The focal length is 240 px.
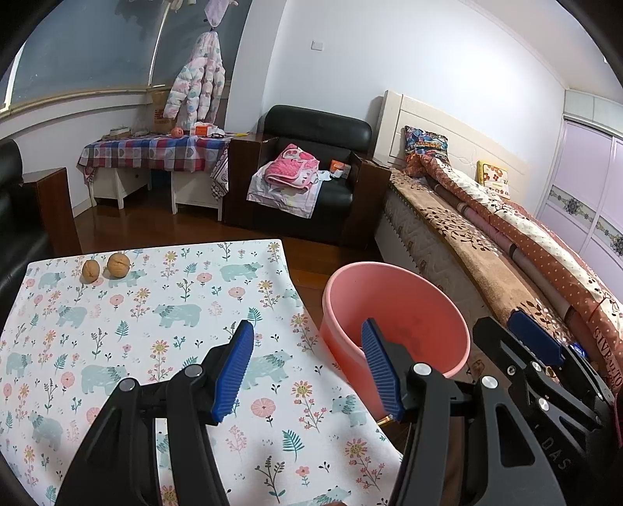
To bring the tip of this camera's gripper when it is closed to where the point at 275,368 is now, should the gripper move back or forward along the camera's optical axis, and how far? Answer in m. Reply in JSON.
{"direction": "forward", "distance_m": 0.110}

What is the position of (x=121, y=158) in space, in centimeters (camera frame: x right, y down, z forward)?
(-127.7, -72.0, 113.9)

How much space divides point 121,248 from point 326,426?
141.6 centimetres

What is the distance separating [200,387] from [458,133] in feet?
7.251

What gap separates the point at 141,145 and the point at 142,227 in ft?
1.767

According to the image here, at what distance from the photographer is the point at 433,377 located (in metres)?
0.070

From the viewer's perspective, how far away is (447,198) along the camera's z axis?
3.570ft

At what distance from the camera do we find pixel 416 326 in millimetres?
395

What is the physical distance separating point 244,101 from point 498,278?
193.3 centimetres

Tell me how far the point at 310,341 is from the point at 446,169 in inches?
54.68

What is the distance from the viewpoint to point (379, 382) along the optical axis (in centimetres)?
8.6

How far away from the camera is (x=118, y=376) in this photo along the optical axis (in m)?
0.173

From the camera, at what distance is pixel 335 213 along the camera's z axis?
131.9 cm

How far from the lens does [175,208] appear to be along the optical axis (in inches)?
56.46

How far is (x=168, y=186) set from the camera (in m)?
1.746

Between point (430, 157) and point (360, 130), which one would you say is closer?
point (430, 157)

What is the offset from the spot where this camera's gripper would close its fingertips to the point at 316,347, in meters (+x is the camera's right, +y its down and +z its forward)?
(0.009, 0.061, 0.133)

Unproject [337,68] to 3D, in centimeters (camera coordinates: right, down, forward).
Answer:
(21.9, -153.8, 141.8)

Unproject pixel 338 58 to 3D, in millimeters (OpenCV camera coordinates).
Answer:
(232, -1623, 1363)

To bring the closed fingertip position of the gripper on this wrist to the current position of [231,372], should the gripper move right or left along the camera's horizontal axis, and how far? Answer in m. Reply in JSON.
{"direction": "left", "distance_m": 0.030}

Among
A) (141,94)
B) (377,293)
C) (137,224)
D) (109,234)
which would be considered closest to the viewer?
(377,293)

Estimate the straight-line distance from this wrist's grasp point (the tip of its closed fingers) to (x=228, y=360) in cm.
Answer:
5.5

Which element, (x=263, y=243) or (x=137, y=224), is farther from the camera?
(x=137, y=224)

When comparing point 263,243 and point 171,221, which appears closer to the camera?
point 263,243

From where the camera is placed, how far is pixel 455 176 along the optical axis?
3.621 ft

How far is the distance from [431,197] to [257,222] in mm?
992

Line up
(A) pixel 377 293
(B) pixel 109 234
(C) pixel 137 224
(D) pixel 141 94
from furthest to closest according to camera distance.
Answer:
(D) pixel 141 94, (C) pixel 137 224, (B) pixel 109 234, (A) pixel 377 293
